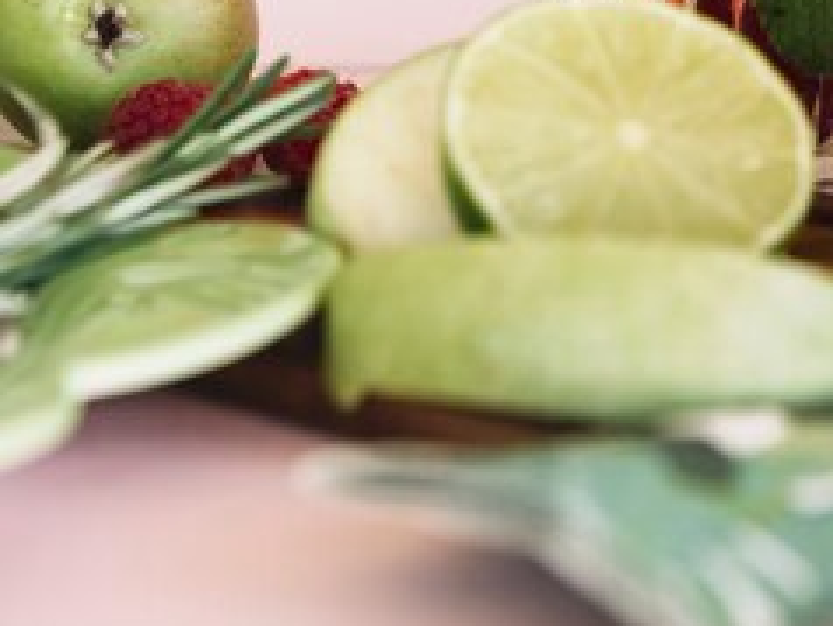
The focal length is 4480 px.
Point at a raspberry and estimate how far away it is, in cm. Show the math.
Pixel: (166, 120)
Opposite edges: (117, 103), (253, 159)
Size in pixels = √((253 - 117)² + (159 - 103)²) = 147 px
Real size ≈ 2.2 cm
Depth = focal length × real size / size in pixels = 4480 × 2.2 / 147 = 67.0 cm
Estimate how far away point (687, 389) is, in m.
0.529
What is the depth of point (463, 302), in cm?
54.0
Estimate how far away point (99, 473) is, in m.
0.558
